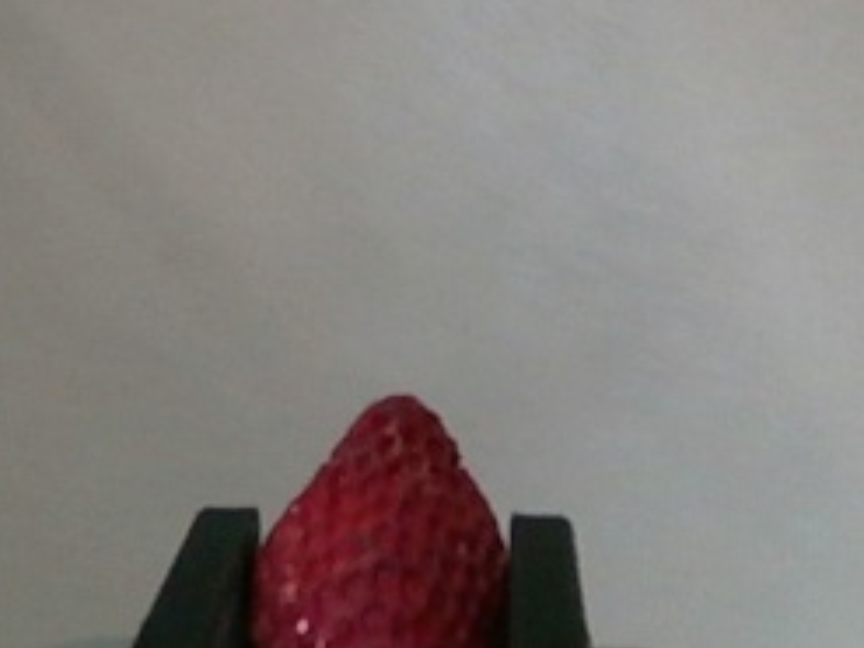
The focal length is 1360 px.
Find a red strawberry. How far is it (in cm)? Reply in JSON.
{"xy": [379, 586], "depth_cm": 13.8}
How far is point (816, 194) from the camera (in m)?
0.338
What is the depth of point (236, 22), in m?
0.293
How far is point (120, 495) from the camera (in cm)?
33.1
